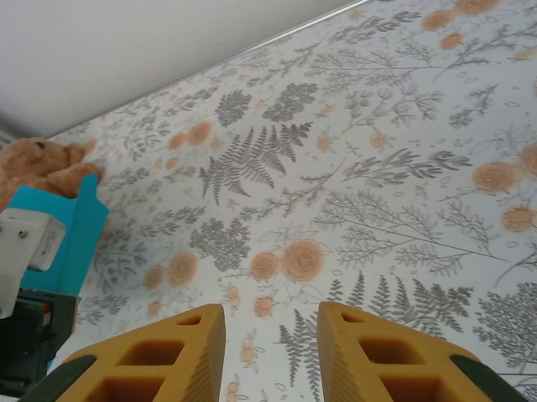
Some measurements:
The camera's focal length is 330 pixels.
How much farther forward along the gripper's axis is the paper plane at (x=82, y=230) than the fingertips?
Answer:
I'd say 8.7 inches.
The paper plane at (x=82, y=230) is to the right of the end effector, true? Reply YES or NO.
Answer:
NO
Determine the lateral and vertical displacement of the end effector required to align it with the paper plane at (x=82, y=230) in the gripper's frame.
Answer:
Go 7.6 inches to the left and 4.2 inches down.
